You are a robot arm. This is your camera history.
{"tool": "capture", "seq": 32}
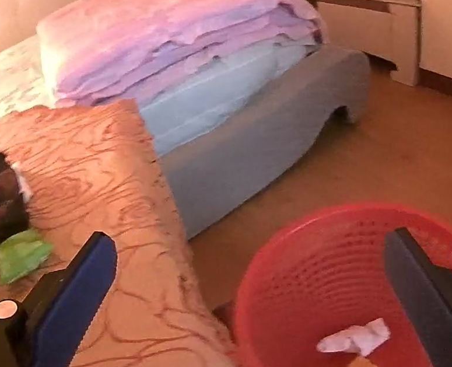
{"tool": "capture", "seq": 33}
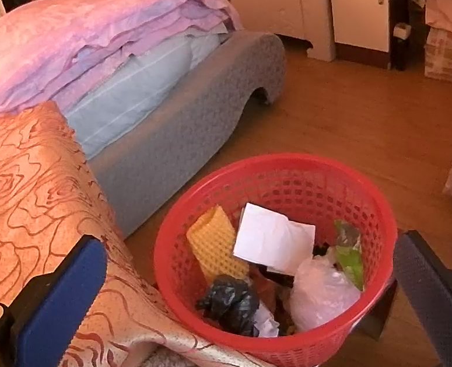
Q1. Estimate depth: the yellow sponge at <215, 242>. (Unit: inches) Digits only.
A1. 13.7

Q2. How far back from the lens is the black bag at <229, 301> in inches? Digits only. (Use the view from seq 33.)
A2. 12.0

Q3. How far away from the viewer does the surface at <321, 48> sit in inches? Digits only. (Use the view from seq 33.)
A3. 62.8

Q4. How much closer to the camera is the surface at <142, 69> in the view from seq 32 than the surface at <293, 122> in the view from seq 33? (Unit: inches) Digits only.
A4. 16.3

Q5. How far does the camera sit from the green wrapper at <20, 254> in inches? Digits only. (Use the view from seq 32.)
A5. 10.3

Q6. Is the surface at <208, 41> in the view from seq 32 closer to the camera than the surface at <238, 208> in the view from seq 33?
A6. no

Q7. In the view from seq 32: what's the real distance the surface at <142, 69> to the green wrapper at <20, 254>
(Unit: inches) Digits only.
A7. 29.0

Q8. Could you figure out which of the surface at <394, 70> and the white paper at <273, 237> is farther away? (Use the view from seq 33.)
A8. surface at <394, 70>

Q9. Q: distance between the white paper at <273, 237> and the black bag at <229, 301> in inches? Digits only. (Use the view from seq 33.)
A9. 3.6

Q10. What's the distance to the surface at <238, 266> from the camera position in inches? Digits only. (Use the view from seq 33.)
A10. 14.2

